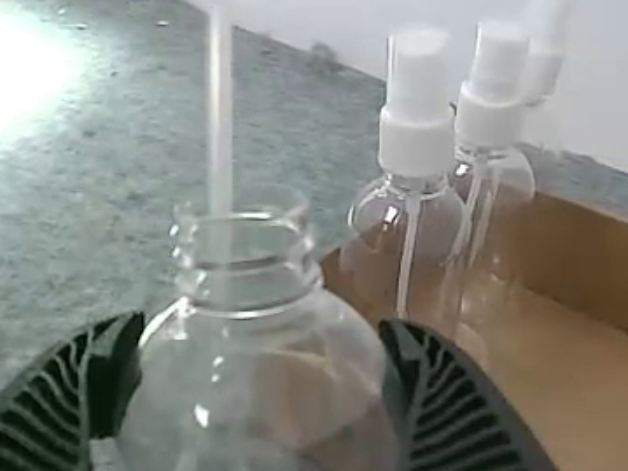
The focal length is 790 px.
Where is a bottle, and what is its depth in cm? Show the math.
Pixel: (256, 443)
Edges: (133, 390), (399, 390)
Size in pixels = 399 - 133 = 266 px
Actual size ≈ 3.8 cm
Depth = focal length * actual size / size in pixels = 790 * 3.8 / 266 = 11.3 cm
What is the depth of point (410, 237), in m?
0.248
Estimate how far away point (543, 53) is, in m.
0.286
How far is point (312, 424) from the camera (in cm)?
10.9
